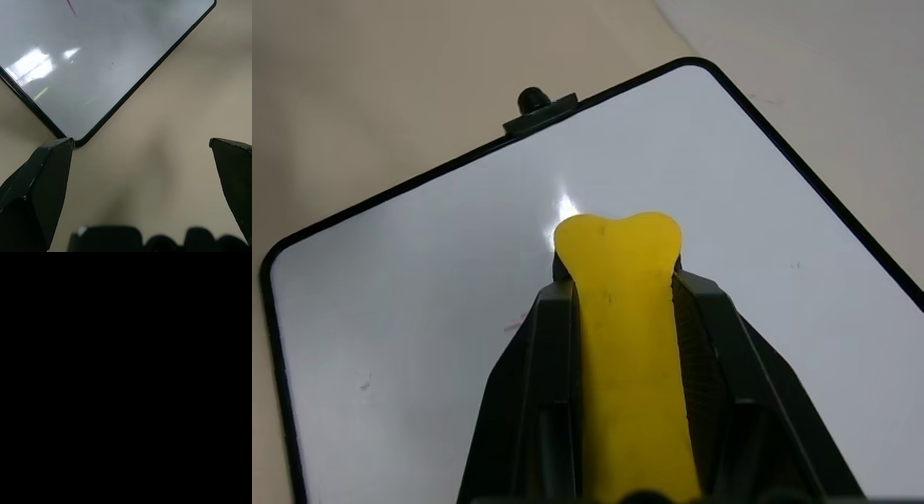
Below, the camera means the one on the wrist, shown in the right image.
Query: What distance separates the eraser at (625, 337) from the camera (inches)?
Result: Roughly 3.5 in.
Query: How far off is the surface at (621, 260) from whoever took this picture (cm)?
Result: Depth: 10.3 cm.
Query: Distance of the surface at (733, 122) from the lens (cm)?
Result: The depth is 14.7 cm.
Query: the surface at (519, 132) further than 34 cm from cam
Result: no
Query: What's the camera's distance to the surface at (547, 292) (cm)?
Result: About 9.2 cm from the camera.
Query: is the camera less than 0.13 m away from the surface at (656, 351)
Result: yes
